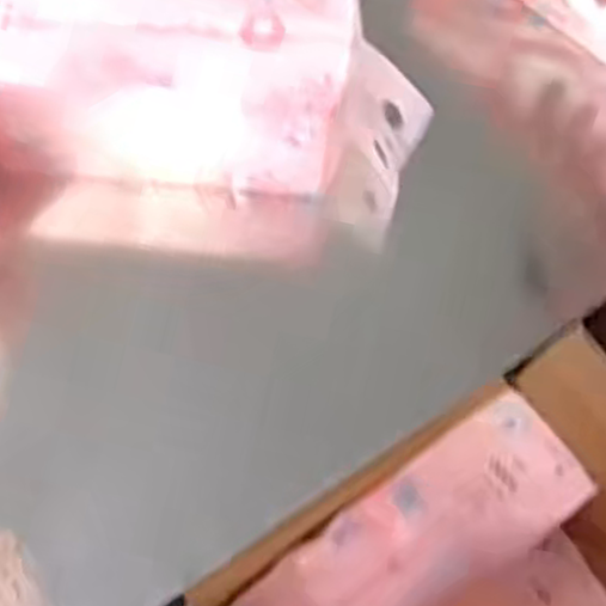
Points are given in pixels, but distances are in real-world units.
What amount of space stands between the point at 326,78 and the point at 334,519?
0.286m

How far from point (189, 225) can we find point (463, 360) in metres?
0.364

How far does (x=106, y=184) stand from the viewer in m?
0.629

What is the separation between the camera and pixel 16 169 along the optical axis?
61.3 centimetres

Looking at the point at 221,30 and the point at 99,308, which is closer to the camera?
the point at 221,30

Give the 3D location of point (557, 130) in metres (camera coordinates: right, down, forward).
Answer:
(0.201, -0.138, 0.743)

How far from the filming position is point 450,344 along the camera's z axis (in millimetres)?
920

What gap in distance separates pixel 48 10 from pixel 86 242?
0.187 metres

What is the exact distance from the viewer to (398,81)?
0.539 metres

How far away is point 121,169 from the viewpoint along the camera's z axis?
2.024 feet

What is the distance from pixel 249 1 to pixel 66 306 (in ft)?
1.032

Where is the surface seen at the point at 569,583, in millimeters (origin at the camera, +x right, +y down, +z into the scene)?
(200, 211, 733)

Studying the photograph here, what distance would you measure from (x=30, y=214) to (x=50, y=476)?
22.8 cm

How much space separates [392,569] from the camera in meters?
0.605

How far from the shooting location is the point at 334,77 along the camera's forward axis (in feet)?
1.707

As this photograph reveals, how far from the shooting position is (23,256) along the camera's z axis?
67.2 cm

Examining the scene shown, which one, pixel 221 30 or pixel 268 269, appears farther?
pixel 268 269

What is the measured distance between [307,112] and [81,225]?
8.55 inches

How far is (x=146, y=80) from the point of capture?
523 millimetres

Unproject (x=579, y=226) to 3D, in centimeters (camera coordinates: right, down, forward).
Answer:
(23.7, -6.8, 81.8)
